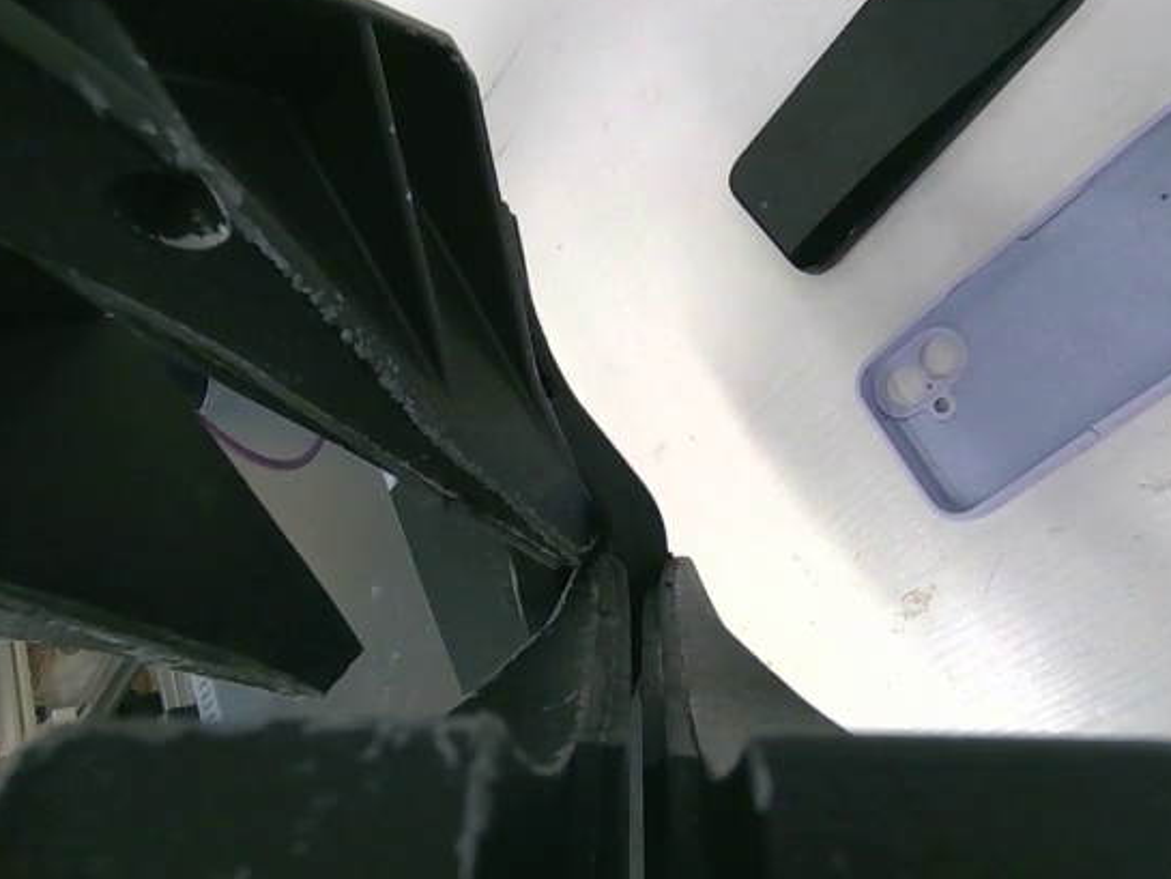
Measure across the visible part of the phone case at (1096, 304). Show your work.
Real size: about 7.4 cm
Edges: (1039, 218), (1156, 393)
Size in pixels = sqrt((1156 - 1039)^2 + (393 - 218)^2) = 211 px
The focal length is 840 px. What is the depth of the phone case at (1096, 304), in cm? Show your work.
Depth = focal length * real size / size in pixels = 840 * 7.4 / 211 = 29.5 cm
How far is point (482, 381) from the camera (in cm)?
12.1
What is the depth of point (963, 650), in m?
0.312
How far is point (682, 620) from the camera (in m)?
0.106
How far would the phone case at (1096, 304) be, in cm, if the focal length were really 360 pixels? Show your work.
Depth = focal length * real size / size in pixels = 360 * 7.4 / 211 = 12.6 cm
